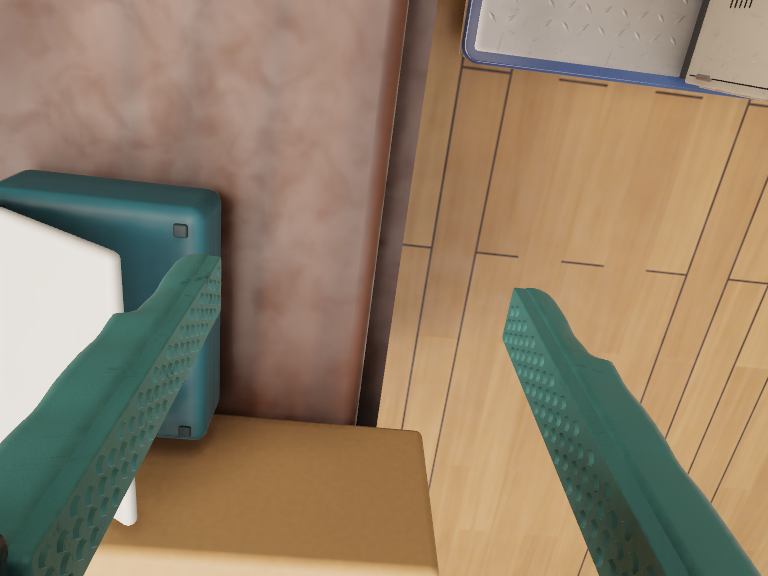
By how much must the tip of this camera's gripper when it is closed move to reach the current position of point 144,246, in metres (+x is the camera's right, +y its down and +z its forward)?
(-0.128, -0.026, 0.161)

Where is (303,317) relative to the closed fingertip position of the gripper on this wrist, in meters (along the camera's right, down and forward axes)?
(-0.050, 0.017, 0.239)

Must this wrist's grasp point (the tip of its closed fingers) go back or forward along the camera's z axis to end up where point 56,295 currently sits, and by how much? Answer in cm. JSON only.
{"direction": "forward", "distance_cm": 11.4}

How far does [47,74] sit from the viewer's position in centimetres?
33.9

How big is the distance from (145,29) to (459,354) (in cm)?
106.0

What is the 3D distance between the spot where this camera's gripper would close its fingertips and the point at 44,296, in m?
0.199

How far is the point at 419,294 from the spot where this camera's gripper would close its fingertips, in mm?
1078

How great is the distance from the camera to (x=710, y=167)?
1.144 m

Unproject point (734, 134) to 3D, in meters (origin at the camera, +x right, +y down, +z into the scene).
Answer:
(0.661, -0.290, 1.119)

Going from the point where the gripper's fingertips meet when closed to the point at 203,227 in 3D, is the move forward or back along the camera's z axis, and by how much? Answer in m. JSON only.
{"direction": "forward", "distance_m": 0.161}

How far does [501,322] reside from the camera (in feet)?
4.183

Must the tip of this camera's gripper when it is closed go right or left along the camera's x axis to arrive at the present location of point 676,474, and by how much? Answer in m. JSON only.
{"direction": "right", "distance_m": 0.054}

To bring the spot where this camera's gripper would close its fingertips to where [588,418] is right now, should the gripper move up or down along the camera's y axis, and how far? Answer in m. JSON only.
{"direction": "down", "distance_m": 0.022}

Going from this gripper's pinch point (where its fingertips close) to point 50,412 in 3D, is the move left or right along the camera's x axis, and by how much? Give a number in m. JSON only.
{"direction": "left", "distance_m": 0.048}

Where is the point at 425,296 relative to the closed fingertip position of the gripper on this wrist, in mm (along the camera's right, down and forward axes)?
(92, 15, 1077)

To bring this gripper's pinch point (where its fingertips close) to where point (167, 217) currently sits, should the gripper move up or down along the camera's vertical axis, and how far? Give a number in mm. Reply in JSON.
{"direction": "up", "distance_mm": 41}

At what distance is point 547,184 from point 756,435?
83.9 centimetres

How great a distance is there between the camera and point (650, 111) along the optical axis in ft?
3.602

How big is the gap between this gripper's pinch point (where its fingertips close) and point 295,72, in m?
0.220

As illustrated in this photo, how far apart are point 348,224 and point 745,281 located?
1.168m
